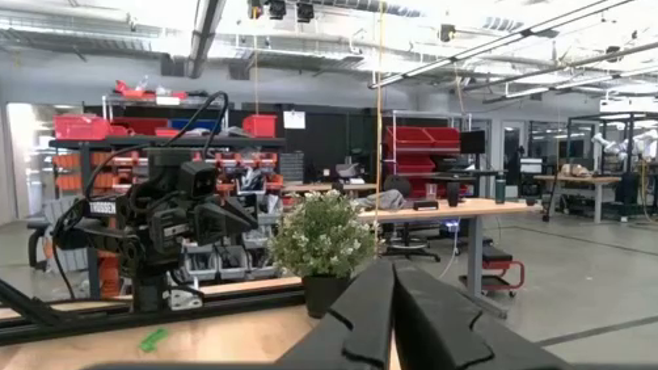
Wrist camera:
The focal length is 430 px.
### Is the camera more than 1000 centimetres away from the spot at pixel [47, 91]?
No

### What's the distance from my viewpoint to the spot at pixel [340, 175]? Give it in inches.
Somewhere near 196.3 inches.

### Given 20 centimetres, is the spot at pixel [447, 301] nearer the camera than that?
Yes

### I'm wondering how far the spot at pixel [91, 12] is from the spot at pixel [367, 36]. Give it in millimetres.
I'd say 2980 millimetres.

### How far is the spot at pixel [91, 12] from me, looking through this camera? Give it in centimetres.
451.8 centimetres from the camera.

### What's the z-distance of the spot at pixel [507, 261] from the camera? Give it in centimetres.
I'd say 329.1 centimetres.

